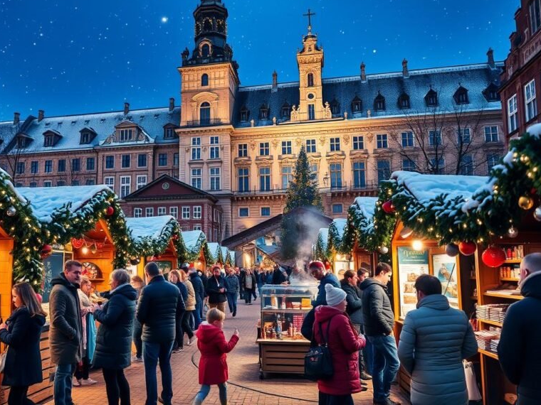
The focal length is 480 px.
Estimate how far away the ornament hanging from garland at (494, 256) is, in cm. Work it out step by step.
Endpoints: (480, 256), (505, 256)
Real size ≈ 33.7 cm
Size in pixels = 505 - 480 = 25 px
Distance from the camera = focal length × real size / size in pixels = 480 × 33.7 / 25 = 647.0 cm
